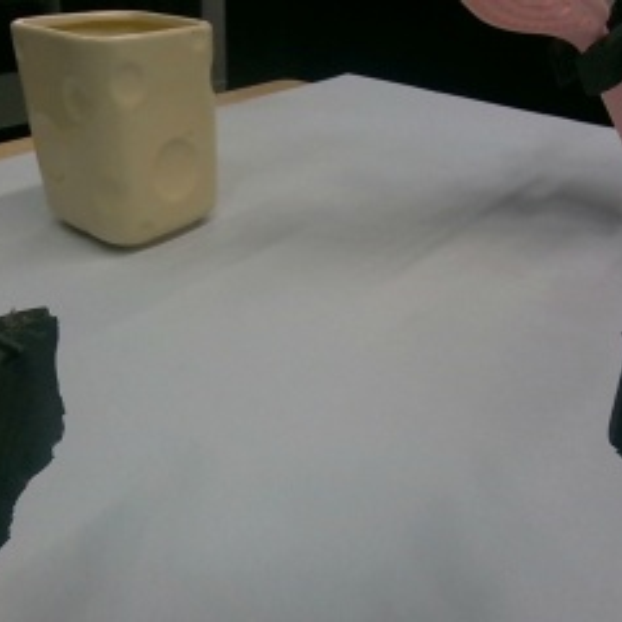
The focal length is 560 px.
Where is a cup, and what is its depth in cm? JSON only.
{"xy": [120, 123], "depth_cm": 27.0}
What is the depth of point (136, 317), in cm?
26.4
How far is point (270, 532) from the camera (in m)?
0.173
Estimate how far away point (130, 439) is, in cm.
20.2
